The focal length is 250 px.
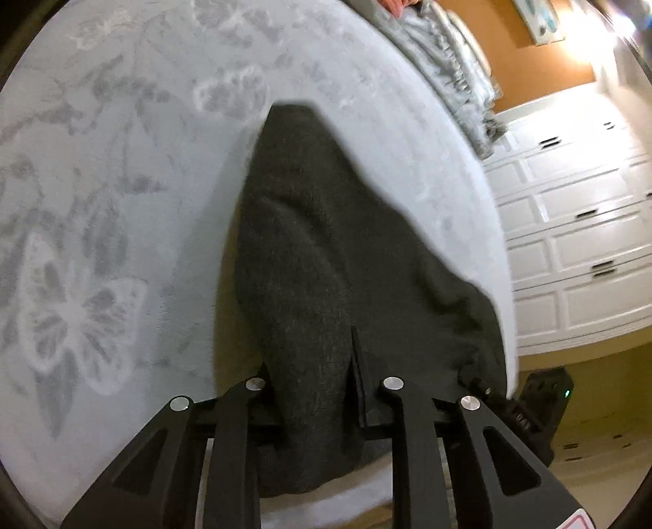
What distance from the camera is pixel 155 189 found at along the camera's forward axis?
3.84 inches

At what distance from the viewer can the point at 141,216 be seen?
3.61 inches

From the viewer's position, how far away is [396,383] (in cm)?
7.8

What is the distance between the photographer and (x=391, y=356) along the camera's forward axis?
0.18 m

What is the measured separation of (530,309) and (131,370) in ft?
6.34

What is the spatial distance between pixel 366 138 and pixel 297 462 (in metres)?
0.29

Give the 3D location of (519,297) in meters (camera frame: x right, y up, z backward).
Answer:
(1.358, -0.169, -1.397)

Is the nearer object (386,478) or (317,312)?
(317,312)

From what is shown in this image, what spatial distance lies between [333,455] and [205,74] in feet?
0.78

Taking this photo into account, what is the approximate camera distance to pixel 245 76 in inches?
5.82

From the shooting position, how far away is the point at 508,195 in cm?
164.9

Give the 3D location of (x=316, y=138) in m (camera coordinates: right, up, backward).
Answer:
(-0.007, 0.092, -0.155)

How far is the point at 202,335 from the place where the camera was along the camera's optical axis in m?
0.10

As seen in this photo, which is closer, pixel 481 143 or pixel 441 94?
pixel 441 94

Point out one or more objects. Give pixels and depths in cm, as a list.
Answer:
- pants (326, 265): 11.6 cm

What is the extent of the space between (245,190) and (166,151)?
0.169 ft

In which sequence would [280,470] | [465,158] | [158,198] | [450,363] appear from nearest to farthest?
[280,470], [158,198], [450,363], [465,158]

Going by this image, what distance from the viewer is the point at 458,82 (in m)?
1.02
